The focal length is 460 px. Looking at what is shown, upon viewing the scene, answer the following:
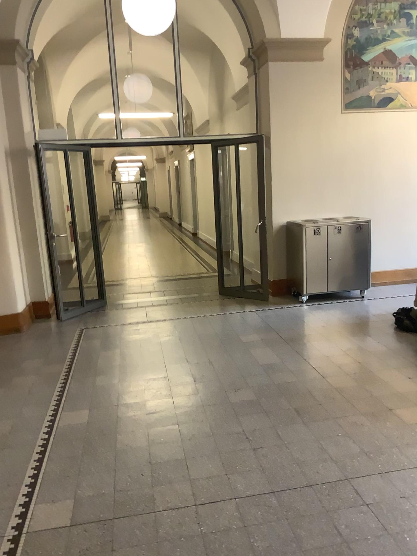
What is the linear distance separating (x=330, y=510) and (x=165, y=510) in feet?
2.59

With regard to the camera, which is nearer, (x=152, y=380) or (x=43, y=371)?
(x=152, y=380)

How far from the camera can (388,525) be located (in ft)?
6.75

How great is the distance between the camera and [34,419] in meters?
3.21

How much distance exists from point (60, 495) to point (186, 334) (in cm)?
249

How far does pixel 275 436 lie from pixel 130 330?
2529 mm

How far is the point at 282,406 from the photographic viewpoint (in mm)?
3191

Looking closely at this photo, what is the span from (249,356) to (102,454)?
1752 millimetres

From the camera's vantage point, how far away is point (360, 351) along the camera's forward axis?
407 cm

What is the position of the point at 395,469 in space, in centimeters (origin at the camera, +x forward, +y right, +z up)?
(244, 99, -104)

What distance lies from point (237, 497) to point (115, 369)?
1956mm

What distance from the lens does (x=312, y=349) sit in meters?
4.18

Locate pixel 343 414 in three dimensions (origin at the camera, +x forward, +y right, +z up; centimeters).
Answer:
(302, 89, -94)

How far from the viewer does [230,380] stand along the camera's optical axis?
3.68 metres

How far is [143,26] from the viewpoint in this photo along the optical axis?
4.21 m

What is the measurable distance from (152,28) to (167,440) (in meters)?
3.56

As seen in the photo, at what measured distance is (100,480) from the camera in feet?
8.19

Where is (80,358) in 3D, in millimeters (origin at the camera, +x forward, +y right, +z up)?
(4289, -1183, -805)

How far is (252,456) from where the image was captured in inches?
104
